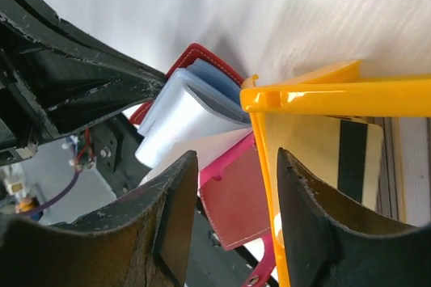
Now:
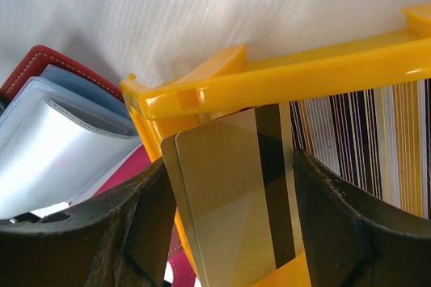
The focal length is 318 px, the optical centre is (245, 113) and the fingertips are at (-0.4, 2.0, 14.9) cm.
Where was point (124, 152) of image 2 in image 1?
[238, 137]
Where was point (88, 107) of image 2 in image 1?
[213, 94]
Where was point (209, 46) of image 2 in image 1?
[328, 58]
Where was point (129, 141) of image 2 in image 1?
[241, 126]
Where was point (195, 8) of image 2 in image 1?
[320, 24]
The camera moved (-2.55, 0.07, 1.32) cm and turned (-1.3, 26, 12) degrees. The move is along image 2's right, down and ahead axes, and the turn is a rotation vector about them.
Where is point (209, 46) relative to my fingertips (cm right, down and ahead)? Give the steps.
Same point in image 1: (328, 58)
Lens distortion: small
Without the rotation = (328, 58) rotated by (1.3, -26, -12) degrees = (168, 50)
Disparity in x = 168 − 209 = -41 px
Pixels from centre = 168 − 245 = -77 px
Depth = (focal length × move right − pixels from centre × move ahead) ÷ disparity = (318 × (-2.55) − (-77) × 1.32) ÷ (-41) = (-810.9 − (-101.64)) ÷ (-41) = -709.26 ÷ (-41) = 17.3 cm
Right of the camera = (x − centre x) × depth ÷ focal length = (209 − 245) × 17.3 ÷ 318 = -2.0 cm
Down from the camera = (y − centre y) × depth ÷ focal length = (46 − 113) × 17.3 ÷ 318 = -3.6 cm
From the fingertips = (right, down, depth) − fingertips = (-2.0, -3.6, 17.3) − (-0.4, 2.0, 14.9) = (-1.6, -5.6, 2.4) cm
Would closing now pinch that exact spot? no
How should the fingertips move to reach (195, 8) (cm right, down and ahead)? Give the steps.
Same point in image 1: (320, 24)
Lens distortion: small
Without the rotation = (320, 24) rotated by (1.3, -26, -12) degrees = (153, 17)
Disparity in x = 153 − 195 = -42 px
Pixels from centre = 153 − 245 = -92 px
Depth = (focal length × move right − pixels from centre × move ahead) ÷ disparity = (318 × (-2.55) − (-92) × 1.32) ÷ (-42) = (-810.9 − (-121.44)) ÷ (-42) = -689.46 ÷ (-42) = 16.4 cm
Right of the camera = (x − centre x) × depth ÷ focal length = (195 − 245) × 16.4 ÷ 318 = -2.6 cm
Down from the camera = (y − centre y) × depth ÷ focal length = (8 − 113) × 16.4 ÷ 318 = -5.4 cm
From the fingertips = (right, down, depth) − fingertips = (-2.6, -5.4, 16.4) − (-0.4, 2.0, 14.9) = (-2.2, -7.4, 1.5) cm
Would closing now pinch that exact spot? no
